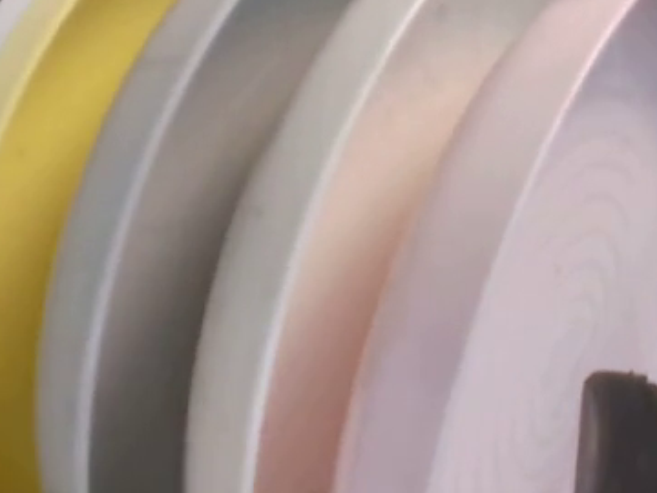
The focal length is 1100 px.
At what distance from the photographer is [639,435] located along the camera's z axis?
0.096 metres

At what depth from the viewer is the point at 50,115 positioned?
20.0 cm

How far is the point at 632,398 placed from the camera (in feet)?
0.340

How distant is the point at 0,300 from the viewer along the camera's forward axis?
199 millimetres

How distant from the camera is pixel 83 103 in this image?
205 millimetres

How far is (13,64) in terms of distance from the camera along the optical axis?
0.660 feet

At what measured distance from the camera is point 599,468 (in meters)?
0.091

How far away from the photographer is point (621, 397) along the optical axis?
104 millimetres

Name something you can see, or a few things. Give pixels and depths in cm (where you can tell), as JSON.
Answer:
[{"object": "grey plate", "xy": [168, 225]}, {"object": "pale beige plate", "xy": [353, 225]}, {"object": "yellow plate", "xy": [22, 225], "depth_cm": 19.9}]
